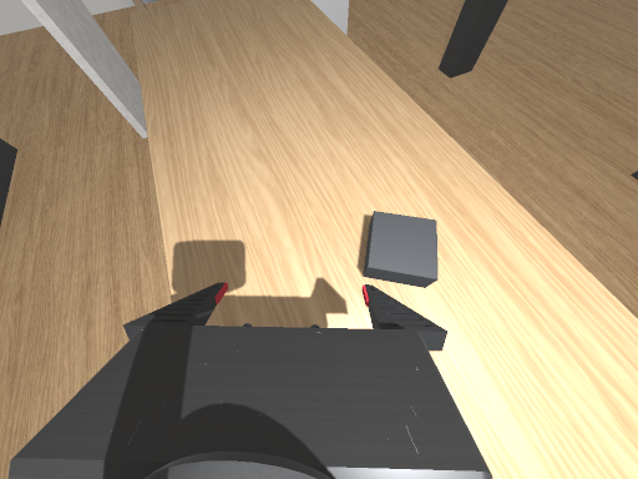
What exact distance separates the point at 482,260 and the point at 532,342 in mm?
112

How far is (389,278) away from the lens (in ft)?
1.008

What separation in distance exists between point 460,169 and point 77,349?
1.755 metres

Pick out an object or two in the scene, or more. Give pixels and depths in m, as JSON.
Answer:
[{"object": "box", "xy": [401, 250], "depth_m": 0.292}]

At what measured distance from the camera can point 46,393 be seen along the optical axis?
1040mm

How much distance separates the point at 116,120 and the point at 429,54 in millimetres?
2871

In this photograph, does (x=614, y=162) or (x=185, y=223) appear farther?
(x=614, y=162)

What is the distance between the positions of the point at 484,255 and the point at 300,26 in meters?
0.775

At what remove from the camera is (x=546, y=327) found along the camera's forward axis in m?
0.286

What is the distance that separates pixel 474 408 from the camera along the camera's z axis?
0.253 meters

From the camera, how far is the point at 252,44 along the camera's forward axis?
0.619 metres

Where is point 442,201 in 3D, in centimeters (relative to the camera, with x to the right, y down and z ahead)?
(20.7, -6.3, 37.4)

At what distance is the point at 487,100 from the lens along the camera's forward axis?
1.821 m

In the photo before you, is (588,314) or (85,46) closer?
(588,314)

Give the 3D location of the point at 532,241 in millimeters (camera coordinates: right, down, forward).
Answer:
(321, 3, 337)

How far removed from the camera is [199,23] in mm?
685

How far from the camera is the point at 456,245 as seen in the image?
33.9 cm

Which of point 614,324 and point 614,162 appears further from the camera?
point 614,162
